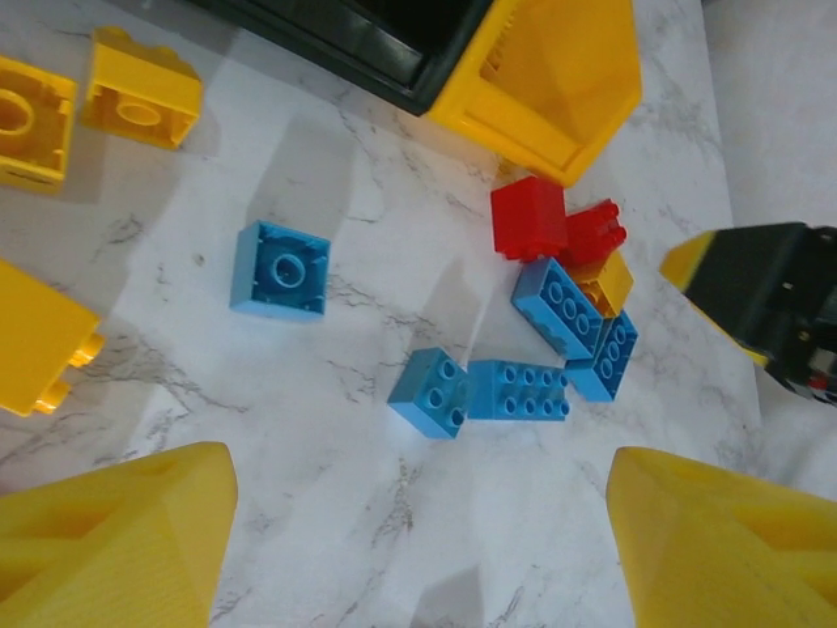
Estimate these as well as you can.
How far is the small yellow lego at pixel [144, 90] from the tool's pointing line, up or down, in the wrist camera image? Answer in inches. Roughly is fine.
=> 2 inches up.
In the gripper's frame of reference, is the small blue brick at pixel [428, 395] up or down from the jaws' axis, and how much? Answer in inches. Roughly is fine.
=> The up/down move of the end effector in its own frame that lines it up with the small blue brick at pixel [428, 395] is 3 inches down.
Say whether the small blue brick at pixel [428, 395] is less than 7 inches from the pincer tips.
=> yep
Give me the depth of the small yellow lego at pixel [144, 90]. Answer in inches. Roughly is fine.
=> The camera is 6 inches from the small yellow lego at pixel [144, 90].
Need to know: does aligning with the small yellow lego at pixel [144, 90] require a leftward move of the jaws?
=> yep
